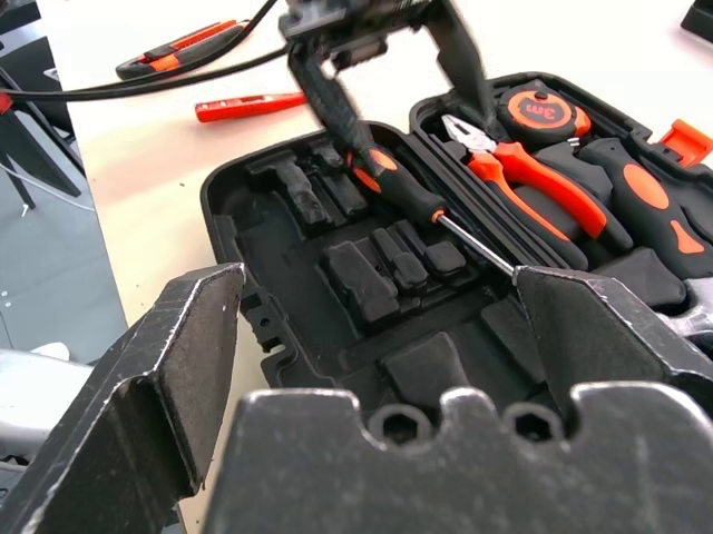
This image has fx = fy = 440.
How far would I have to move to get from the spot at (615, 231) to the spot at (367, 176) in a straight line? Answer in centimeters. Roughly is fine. 15 centimeters
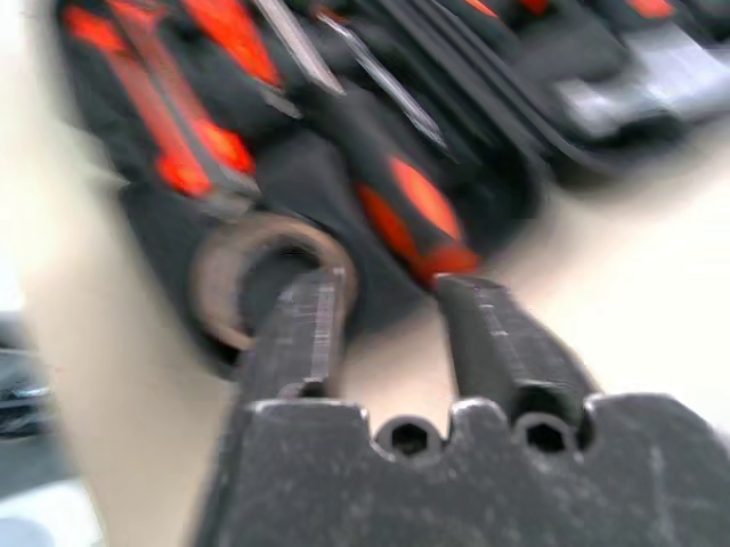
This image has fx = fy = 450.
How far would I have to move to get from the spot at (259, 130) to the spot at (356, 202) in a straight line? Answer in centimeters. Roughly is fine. 6 centimeters
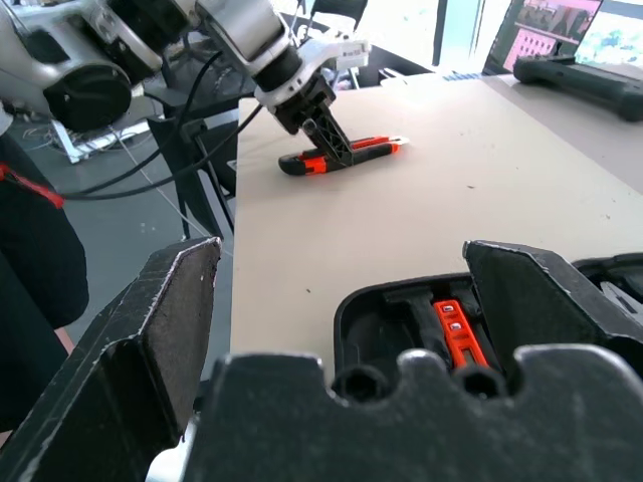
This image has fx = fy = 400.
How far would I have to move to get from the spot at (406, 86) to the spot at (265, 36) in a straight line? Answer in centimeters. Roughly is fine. 36 centimeters
